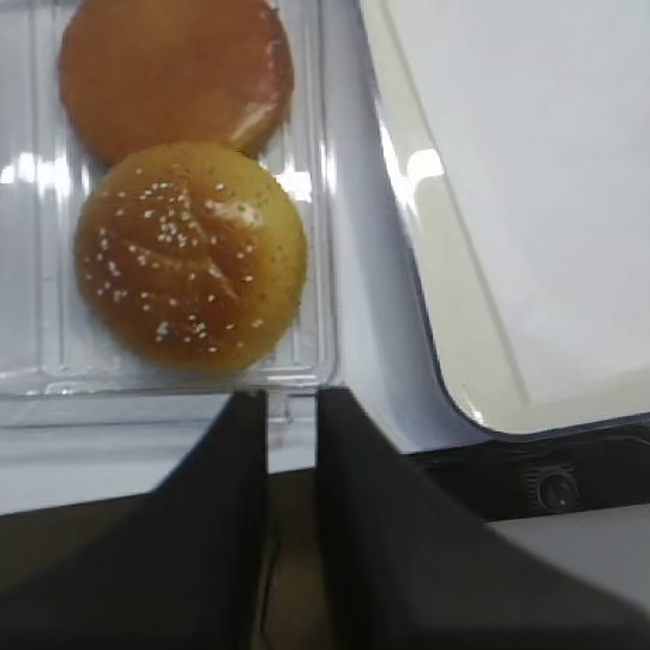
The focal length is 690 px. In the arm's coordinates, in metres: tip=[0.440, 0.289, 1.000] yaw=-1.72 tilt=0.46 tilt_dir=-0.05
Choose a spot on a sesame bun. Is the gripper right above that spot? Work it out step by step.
Sesame bun: at (191, 254)
Where the gripper would land: (300, 404)
Offset right in the image ≈ -0.039 m
Offset up in the image ≈ 0.057 m
Image right, in the arm's axes = (cos(yaw), sin(yaw)) = (cos(-1.72), sin(-1.72)) = (-0.149, -0.989)
Image up, in the arm's axes = (-sin(yaw), cos(yaw)) = (0.989, -0.149)
Move = offset right · image right + offset up · image up = -0.039 · (-0.149, -0.989) + 0.057 · (0.989, -0.149) = (0.062, 0.030) m
New position = tip + move = (0.440, 0.289) + (0.062, 0.030) = (0.502, 0.319) m
Distance to move = √(0.062² + 0.030²) = 0.069 m
Lined up (within 0.02 m)? 0.069 ≥ 0.02, so no
